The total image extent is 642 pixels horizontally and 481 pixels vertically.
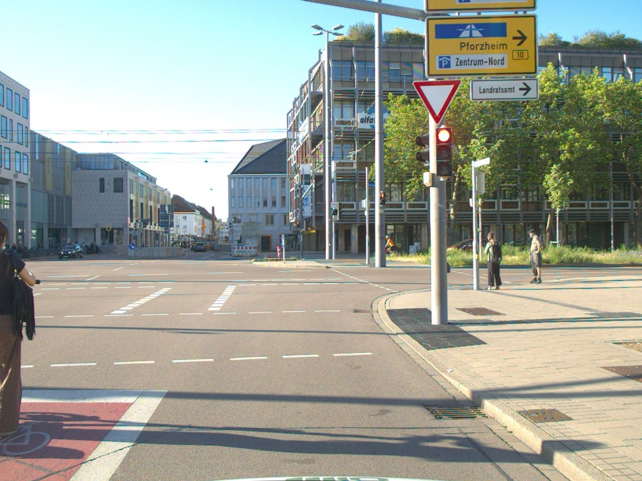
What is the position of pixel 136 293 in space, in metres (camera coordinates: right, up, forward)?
(-5.04, -1.38, 17.53)

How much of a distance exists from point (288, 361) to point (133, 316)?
5318mm

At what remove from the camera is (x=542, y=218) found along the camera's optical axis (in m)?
69.1

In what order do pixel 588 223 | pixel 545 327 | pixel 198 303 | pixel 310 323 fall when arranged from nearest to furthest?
1. pixel 545 327
2. pixel 310 323
3. pixel 198 303
4. pixel 588 223

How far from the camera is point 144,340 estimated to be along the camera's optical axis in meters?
9.38

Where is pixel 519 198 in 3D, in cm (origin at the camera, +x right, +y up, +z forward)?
(2088, 420, 6863)

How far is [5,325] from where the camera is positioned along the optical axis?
4.78m

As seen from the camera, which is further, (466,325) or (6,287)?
(466,325)

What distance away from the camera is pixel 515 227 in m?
73.0

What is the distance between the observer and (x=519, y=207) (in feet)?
225

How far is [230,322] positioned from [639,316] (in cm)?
723

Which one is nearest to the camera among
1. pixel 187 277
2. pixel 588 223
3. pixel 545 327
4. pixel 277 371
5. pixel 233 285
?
pixel 277 371

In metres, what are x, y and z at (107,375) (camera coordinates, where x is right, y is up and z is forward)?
(-2.33, -1.41, 7.02)

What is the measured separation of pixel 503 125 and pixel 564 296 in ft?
149

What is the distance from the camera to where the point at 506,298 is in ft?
49.9

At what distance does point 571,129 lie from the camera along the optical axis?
55816mm

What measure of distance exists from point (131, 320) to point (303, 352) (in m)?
4.34

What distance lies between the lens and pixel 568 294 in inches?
640

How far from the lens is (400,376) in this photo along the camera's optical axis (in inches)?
285

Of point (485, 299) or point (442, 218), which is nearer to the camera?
point (485, 299)

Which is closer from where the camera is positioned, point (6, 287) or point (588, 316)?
point (6, 287)

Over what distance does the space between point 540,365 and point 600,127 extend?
5711 cm

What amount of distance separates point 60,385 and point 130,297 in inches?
397
